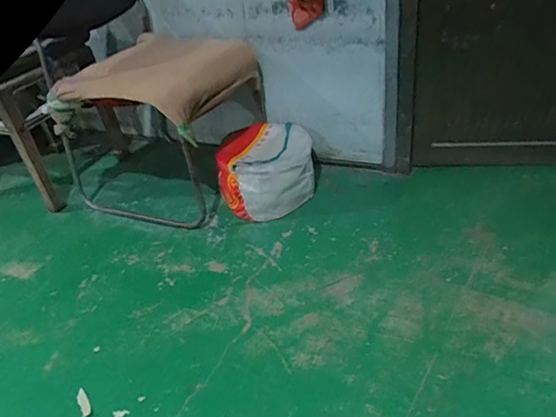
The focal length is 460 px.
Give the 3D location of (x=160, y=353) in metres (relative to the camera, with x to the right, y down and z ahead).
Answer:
(-0.264, 0.328, 1.041)

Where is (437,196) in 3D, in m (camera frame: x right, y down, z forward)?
(0.511, -0.040, 1.479)

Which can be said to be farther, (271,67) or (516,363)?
(271,67)

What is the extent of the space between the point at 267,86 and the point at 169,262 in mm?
697

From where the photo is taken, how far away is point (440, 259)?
1.175 metres

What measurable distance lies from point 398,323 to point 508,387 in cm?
24.7

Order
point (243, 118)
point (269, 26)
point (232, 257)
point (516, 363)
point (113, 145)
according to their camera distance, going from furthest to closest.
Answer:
point (113, 145)
point (243, 118)
point (269, 26)
point (232, 257)
point (516, 363)

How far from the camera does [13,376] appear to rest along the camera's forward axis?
3.417ft

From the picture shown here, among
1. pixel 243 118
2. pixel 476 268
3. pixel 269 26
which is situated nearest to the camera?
pixel 476 268

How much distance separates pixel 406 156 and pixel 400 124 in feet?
0.405

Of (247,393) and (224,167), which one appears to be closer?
(247,393)

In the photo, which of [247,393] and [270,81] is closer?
[247,393]

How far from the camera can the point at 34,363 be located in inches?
41.90

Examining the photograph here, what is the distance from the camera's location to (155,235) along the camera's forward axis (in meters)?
1.395

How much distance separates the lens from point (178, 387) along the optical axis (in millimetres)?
959

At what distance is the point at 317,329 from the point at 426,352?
0.238 m

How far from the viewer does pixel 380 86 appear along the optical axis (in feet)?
4.638

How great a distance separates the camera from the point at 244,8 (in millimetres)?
1454

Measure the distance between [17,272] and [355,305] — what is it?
3.114 feet

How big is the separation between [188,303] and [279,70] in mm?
826

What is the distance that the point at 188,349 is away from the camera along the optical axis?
104.4 centimetres

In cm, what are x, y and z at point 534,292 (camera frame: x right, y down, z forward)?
(57.7, 18.9, 103.8)

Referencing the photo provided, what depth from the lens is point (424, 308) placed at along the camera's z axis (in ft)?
3.468
